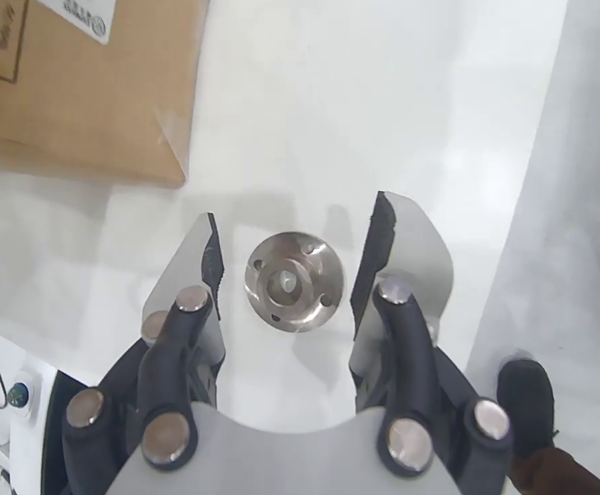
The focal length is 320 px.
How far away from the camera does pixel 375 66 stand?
0.169 m

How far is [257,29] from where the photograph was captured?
183 mm

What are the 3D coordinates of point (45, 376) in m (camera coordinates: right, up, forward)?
(-0.478, -0.244, 0.598)

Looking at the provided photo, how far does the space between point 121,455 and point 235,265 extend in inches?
5.49

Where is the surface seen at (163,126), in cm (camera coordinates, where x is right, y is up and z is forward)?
(-7.3, 6.4, 16.5)

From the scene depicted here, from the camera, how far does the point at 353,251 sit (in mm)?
180

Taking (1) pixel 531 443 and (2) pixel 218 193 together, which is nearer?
(2) pixel 218 193

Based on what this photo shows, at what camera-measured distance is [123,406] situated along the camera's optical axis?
0.071 metres

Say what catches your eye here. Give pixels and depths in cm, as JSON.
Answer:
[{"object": "bench", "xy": [382, 47], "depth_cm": 16.7}, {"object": "metal disc", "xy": [293, 281], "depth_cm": 18.0}]

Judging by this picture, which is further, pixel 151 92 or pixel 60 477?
pixel 60 477

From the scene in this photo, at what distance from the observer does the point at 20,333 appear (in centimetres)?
25.1

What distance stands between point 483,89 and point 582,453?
0.961m

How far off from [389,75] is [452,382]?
0.156 meters

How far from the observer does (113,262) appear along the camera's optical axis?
0.223 m

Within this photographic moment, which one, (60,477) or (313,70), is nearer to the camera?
(313,70)

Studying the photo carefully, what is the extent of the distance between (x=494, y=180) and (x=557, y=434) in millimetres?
877

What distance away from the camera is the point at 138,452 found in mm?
58

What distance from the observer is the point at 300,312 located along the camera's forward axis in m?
0.179
